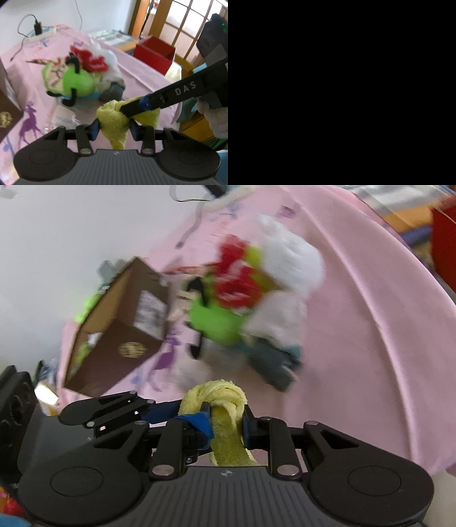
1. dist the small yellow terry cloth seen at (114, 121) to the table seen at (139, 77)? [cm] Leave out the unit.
21.7
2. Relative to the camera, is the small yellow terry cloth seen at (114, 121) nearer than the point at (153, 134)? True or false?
False.
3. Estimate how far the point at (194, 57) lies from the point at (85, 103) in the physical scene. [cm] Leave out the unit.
142.4
